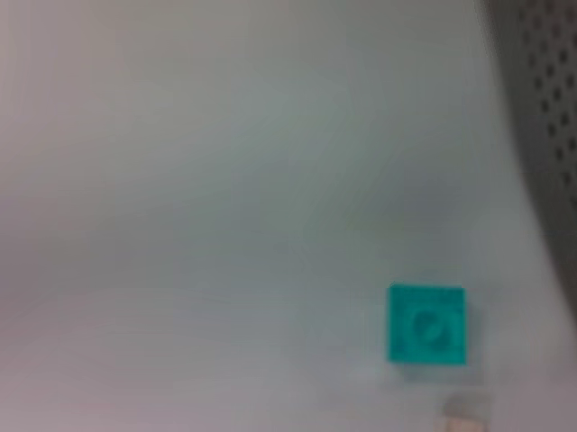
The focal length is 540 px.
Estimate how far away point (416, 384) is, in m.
0.238
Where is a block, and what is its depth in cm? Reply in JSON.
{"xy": [427, 315], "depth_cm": 23.9}
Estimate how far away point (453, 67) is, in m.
0.273
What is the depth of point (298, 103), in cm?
26.8
